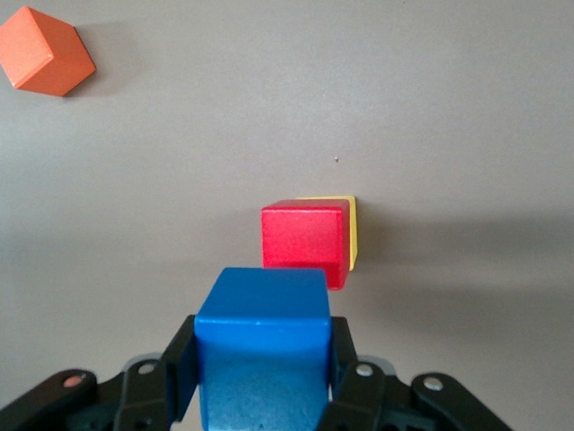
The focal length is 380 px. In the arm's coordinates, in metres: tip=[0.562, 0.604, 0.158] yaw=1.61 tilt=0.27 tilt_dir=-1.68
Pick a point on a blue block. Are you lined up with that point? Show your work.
Blue block: pixel (262, 325)
Going straight down, the gripper lands at: (269, 337)
Gap right in the image ~ 0.006 m
Gap up in the image ~ 0.016 m
Image right, in the arm's axes = (cos(yaw), sin(yaw)) = (cos(1.61), sin(1.61)) = (-0.039, 0.999)
Image up, in the arm's axes = (-sin(yaw), cos(yaw)) = (-0.999, -0.039)
Move = gap right * image right + gap up * image up = 0.006 * (-0.039, 0.999) + 0.016 * (-0.999, -0.039) = (-0.016, 0.005) m
New position = tip + move = (0.562, 0.604) + (-0.016, 0.005) = (0.546, 0.609) m
Distance to move = sqrt((-0.016)**2 + 0.005**2) = 0.017 m
Lined up (within 0.02 m)? 0.017 < 0.02, so yes
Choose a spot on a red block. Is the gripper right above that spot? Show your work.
Red block: pixel (305, 232)
Going straight down, the gripper lands at: (269, 337)
Gap right in the image ~ 0.002 m
Gap up in the image ~ 0.036 m
Image right, in the arm's axes = (cos(yaw), sin(yaw)) = (cos(1.61), sin(1.61)) = (-0.039, 0.999)
Image up, in the arm's axes = (-sin(yaw), cos(yaw)) = (-0.999, -0.039)
Move = gap right * image right + gap up * image up = 0.002 * (-0.039, 0.999) + 0.036 * (-0.999, -0.039) = (-0.036, 0.001) m
New position = tip + move = (0.562, 0.604) + (-0.036, 0.001) = (0.526, 0.605) m
Distance to move = sqrt((-0.036)**2 + 0.001**2) = 0.036 m
Lined up (within 0.02 m)? 0.036 >= 0.02, so no
